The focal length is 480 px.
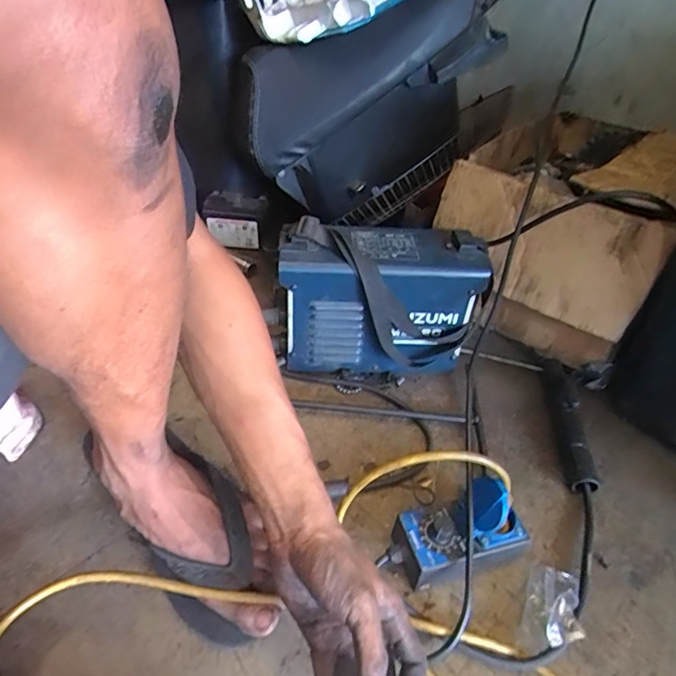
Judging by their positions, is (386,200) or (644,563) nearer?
(644,563)

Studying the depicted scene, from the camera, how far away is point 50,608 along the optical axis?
0.426 m

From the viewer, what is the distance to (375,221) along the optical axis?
2.283ft

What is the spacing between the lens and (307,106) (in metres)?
0.781

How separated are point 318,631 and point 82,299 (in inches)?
11.21

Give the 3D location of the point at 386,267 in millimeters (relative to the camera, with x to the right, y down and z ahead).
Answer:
(59, -86, 581)

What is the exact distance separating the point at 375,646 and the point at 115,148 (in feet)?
1.024

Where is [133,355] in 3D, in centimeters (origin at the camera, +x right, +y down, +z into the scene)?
(-11.6, 1.0, 27.3)

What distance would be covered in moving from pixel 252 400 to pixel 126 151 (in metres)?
0.233

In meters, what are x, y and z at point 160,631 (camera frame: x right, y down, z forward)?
(-0.156, 0.259, 0.424)

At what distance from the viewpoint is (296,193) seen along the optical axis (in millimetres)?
879

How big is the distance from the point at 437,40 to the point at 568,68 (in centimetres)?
31.3

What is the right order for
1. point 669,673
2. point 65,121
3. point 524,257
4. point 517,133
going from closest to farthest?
1. point 65,121
2. point 669,673
3. point 524,257
4. point 517,133

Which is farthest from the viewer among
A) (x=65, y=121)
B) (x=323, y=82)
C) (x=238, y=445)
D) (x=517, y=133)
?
(x=517, y=133)

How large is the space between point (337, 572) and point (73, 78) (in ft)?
1.003

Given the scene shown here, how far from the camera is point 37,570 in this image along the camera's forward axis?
455 millimetres

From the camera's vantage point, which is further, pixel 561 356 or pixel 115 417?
pixel 561 356

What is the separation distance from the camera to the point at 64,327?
0.226 metres

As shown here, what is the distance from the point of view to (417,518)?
1.558 ft

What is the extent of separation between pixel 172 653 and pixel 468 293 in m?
0.489

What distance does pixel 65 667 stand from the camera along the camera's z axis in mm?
394

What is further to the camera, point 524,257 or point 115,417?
point 524,257

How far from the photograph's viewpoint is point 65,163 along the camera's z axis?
0.541 feet
